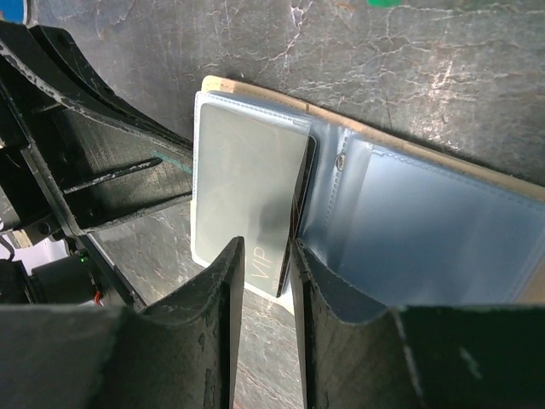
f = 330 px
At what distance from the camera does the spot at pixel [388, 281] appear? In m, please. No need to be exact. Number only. 0.12
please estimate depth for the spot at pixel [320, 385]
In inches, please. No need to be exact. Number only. 3
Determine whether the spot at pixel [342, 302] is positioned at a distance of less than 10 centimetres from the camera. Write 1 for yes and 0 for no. 1
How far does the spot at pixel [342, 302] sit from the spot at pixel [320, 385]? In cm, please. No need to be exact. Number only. 2
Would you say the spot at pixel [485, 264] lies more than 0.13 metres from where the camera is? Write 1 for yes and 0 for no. 0
